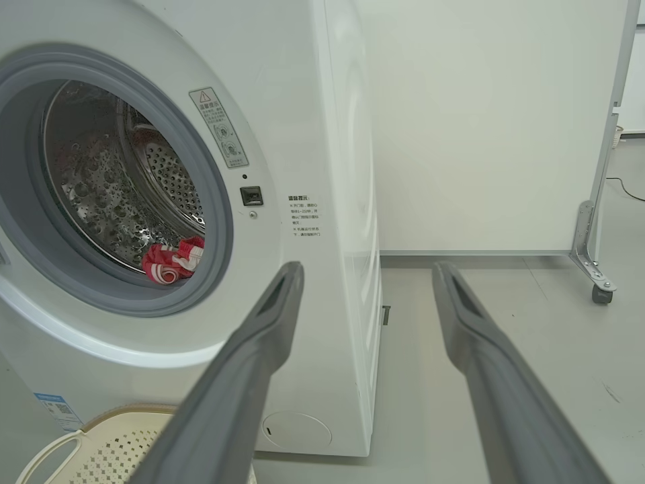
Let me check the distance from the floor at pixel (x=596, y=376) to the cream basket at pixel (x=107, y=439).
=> Roughly 898 mm.
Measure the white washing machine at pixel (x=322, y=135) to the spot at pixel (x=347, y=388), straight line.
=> Roughly 335 mm.
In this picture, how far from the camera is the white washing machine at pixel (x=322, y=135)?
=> Roughly 313 mm.
